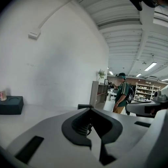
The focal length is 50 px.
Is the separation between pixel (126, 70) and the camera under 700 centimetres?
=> yes
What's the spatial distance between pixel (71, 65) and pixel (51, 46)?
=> around 29.1 centimetres
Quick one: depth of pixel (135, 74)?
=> around 323.6 centimetres
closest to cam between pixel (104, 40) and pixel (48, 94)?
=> pixel (48, 94)
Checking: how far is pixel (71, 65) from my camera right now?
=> around 56.9 centimetres
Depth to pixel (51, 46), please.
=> around 36.5 centimetres
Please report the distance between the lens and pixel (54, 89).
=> around 47.1 centimetres
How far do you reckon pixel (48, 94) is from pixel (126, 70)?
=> around 510.9 centimetres
